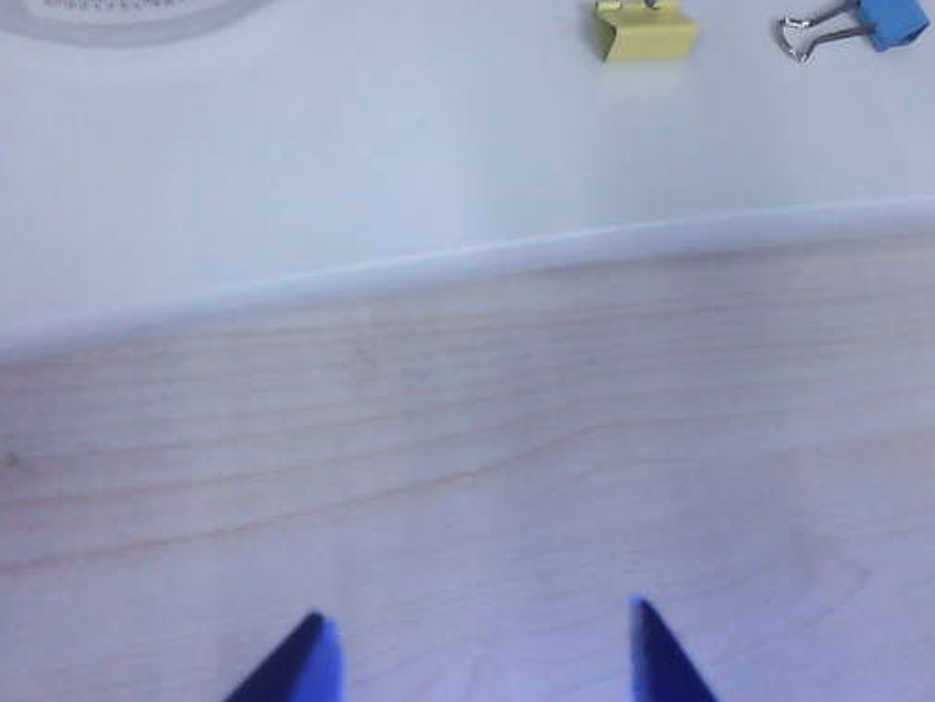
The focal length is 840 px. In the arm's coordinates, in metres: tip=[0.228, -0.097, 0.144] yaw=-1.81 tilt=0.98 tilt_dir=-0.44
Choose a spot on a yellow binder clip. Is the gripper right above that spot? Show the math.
Yellow binder clip: at (652, 28)
Spot straight below the gripper: (370, 668)
Error right in the image ≈ 0.048 m
Error up in the image ≈ 0.154 m
Image right, in the arm's axes = (cos(yaw), sin(yaw)) = (cos(-1.81), sin(-1.81)) = (-0.237, -0.972)
Image up, in the arm's axes = (-sin(yaw), cos(yaw)) = (0.972, -0.237)
Move = error right · image right + error up · image up = 0.048 · (-0.237, -0.972) + 0.154 · (0.972, -0.237) = (0.138, -0.083) m
Target = tip + move = (0.228, -0.097) + (0.138, -0.083) = (0.366, -0.180) m
Distance to move = √(0.138² + (-0.083)²) = 0.161 m
Lined up (within 0.02 m)? 0.161 ≥ 0.02, so no
